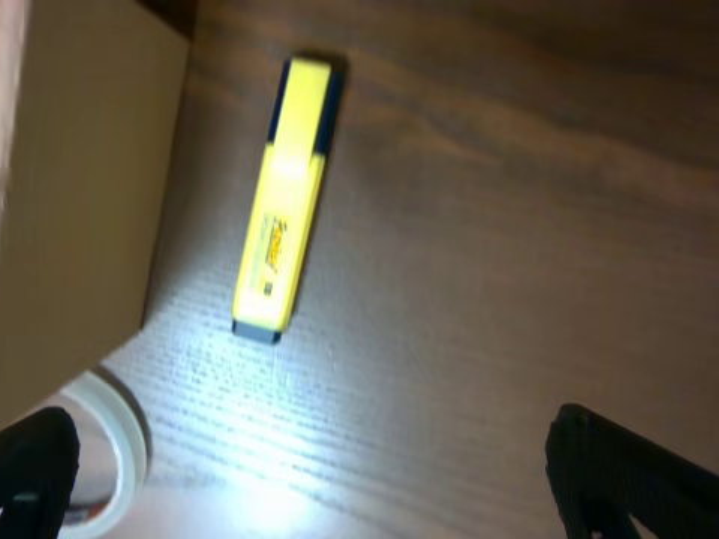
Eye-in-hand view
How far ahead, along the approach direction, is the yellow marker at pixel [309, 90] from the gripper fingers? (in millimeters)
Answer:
125 millimeters
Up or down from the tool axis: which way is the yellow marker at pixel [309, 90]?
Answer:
up
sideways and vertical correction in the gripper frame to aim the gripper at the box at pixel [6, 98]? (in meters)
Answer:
left: 0.069 meters, then up: 0.061 meters
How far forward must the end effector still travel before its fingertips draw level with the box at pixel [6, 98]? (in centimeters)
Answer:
4.4 centimeters
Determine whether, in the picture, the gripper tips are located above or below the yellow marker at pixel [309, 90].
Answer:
below
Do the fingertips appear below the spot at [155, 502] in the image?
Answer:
no
